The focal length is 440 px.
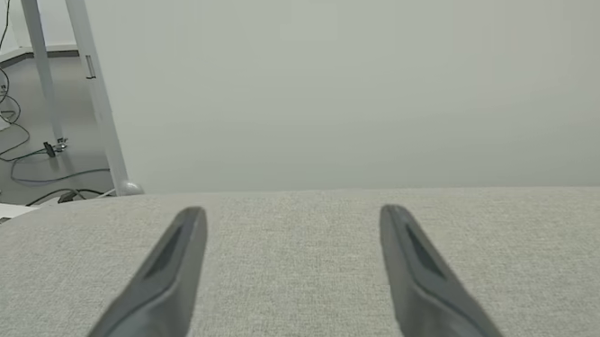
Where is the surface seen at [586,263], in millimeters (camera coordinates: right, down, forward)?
(206, 69, 319)

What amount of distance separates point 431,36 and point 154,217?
0.419 m

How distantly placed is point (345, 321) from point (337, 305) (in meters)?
0.014

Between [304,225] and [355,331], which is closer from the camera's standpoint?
[355,331]

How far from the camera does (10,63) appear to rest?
265.0 cm

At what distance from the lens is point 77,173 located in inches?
53.75

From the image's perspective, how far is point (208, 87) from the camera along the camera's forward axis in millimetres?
649

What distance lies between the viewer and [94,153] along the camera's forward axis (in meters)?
1.516

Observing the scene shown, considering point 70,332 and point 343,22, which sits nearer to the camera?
point 70,332

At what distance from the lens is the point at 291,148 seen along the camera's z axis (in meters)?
0.682

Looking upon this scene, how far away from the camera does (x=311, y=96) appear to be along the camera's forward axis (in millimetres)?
641

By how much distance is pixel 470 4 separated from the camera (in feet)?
1.861

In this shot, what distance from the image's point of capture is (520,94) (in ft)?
2.014

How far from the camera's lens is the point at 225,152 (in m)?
0.696

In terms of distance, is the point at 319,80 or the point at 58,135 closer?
the point at 319,80

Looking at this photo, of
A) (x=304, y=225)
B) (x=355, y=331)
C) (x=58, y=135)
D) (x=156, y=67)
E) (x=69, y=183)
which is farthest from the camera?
(x=58, y=135)

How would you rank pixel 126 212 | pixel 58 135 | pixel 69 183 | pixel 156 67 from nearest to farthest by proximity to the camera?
pixel 126 212 < pixel 156 67 < pixel 69 183 < pixel 58 135

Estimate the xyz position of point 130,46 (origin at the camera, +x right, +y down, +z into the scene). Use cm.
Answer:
(-24.5, -17.9, 63.1)

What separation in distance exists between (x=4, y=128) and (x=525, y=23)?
1927 mm

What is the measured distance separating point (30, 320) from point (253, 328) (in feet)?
0.537

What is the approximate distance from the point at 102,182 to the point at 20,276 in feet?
3.401

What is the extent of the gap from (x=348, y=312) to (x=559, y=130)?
1.645ft

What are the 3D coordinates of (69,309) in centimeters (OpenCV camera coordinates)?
(-16.5, 10.1, 30.0)
